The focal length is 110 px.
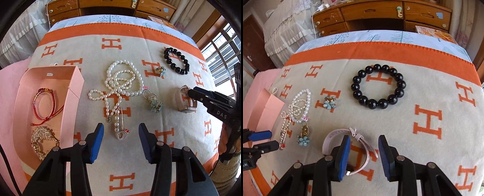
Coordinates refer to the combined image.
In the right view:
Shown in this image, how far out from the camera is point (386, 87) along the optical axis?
17.3 cm

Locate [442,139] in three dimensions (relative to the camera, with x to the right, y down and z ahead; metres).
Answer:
(0.111, 0.054, 0.109)

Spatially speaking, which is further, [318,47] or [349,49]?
[318,47]

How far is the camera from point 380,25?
2.374ft

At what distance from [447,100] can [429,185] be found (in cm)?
14.4

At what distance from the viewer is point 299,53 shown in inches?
14.18

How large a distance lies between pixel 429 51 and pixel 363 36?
195mm

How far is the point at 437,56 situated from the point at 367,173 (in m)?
0.262

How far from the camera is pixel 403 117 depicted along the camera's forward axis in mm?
141

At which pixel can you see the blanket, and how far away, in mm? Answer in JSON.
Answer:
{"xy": [442, 98], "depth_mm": 139}

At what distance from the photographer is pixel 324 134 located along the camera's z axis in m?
0.155

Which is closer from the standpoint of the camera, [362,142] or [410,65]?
[362,142]

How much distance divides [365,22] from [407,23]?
1.144 ft

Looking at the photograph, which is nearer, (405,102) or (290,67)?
(405,102)

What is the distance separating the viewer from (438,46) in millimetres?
205

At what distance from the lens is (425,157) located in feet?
0.346

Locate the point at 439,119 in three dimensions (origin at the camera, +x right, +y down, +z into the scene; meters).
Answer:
(0.112, 0.028, 0.125)

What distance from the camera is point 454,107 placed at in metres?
0.126
